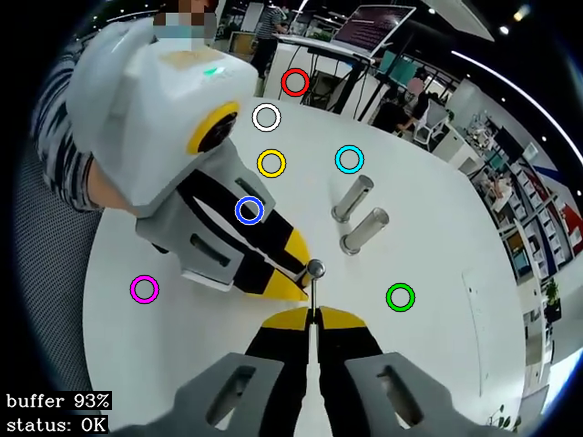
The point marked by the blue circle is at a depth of 12.3 centimeters.
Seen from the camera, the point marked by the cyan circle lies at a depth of 33.1 centimeters.
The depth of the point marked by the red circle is 154.9 centimeters.
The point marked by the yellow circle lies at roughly 25.9 centimeters from the camera.
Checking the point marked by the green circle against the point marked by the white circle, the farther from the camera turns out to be the point marked by the white circle.
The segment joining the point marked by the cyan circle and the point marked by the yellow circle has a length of 15.0 centimeters.
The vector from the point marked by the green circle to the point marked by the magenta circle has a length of 27.9 centimeters.
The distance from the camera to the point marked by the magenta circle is 12.3 centimeters.
